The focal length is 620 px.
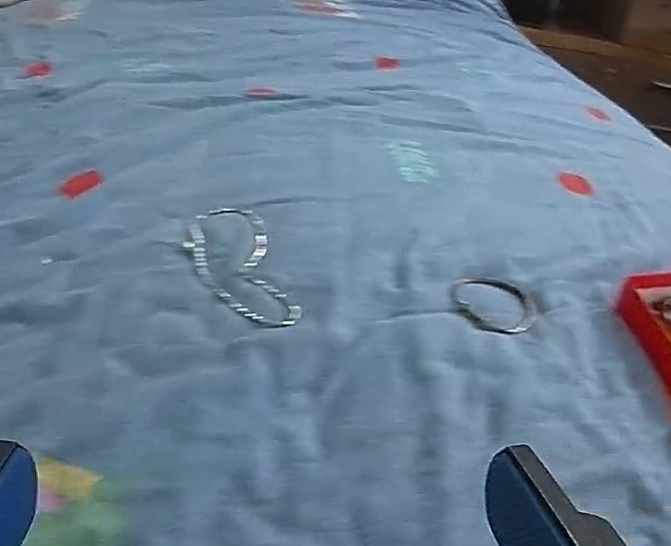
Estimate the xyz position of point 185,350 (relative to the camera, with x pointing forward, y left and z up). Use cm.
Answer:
(41.4, 10.3, -5.4)

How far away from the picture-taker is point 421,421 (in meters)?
0.392

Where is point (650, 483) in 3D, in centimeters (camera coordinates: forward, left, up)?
(35.9, -21.6, -13.8)

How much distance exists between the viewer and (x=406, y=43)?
3.439 ft

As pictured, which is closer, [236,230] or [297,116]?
[236,230]

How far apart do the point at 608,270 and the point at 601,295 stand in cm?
4.7

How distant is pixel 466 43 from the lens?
3.652 ft

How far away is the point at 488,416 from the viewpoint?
40.0cm

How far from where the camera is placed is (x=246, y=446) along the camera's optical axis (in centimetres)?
36.4

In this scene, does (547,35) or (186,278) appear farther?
(547,35)

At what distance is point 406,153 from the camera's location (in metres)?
0.697

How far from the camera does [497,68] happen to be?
1014mm

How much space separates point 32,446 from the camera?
335 millimetres

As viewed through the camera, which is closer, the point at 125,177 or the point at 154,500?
the point at 154,500

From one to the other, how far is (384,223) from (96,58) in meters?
0.581

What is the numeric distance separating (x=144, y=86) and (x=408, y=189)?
0.396 meters

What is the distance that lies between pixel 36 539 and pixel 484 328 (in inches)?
13.80

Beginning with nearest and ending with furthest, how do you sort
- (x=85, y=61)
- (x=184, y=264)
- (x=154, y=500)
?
(x=154, y=500) < (x=184, y=264) < (x=85, y=61)

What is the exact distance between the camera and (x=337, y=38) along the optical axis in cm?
102.3

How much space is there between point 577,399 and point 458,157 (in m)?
0.370

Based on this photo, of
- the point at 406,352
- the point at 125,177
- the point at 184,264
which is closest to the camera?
the point at 406,352

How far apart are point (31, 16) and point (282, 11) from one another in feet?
1.654

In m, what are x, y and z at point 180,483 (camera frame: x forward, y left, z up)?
(0.336, 0.088, -0.123)
